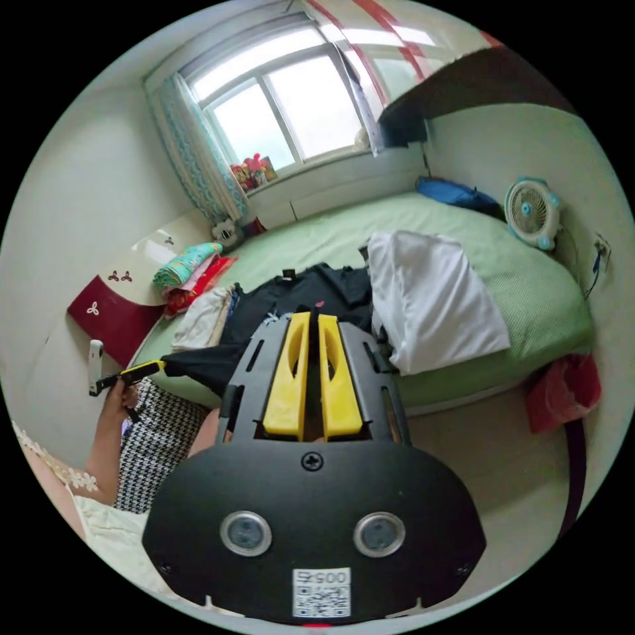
distance camera the surface at (307, 186)
[A] 0.96 meters [B] 0.27 meters [C] 1.81 meters [D] 0.51 meters
-> C
Can you tell if the surface at (365, 321) is closer to the camera than the surface at (295, 219)?
[A] No [B] Yes
-> B
The surface at (346, 273) closer than 1.9 meters to the lens?
[A] Yes [B] No
-> A
From where the camera is, is the surface at (274, 303) the more distant one compared to the surface at (178, 311)?
[A] Yes [B] No
-> B
So how far away from us is the surface at (290, 174) in this picture?
[A] 0.53 meters [B] 1.73 meters [C] 0.96 meters
-> B
Not the pixel distance, the real one: how far is the surface at (274, 303) from the surface at (307, 186)?
[A] 2.73 meters [B] 1.75 meters
-> B
